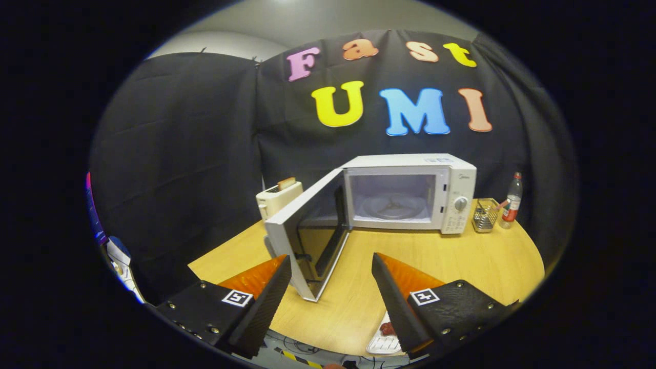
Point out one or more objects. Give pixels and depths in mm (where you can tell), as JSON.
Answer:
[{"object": "table", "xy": [461, 261], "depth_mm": 294}, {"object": "bottle", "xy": [512, 201]}, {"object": "microwave", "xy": [405, 192]}]

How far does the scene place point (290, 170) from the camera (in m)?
1.04

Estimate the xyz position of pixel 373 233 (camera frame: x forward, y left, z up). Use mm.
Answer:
(513, -130, -155)

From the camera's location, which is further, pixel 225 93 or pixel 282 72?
pixel 282 72

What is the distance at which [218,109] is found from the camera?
718 mm

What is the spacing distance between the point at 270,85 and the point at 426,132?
1.05 meters

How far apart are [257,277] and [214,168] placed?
0.95m

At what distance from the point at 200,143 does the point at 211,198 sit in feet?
1.21

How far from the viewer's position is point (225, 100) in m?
0.74

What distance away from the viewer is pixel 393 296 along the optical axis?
79mm

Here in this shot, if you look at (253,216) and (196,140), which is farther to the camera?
(253,216)

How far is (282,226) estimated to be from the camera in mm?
176

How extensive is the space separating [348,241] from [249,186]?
0.81 metres

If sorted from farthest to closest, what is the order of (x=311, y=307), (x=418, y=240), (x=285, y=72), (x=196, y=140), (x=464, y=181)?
(x=285, y=72) → (x=196, y=140) → (x=418, y=240) → (x=464, y=181) → (x=311, y=307)

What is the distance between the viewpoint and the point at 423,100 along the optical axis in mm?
644

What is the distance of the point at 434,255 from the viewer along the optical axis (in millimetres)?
350

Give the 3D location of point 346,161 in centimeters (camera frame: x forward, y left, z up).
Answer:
(91.4, -7.7, 19.1)

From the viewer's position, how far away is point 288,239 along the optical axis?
181mm
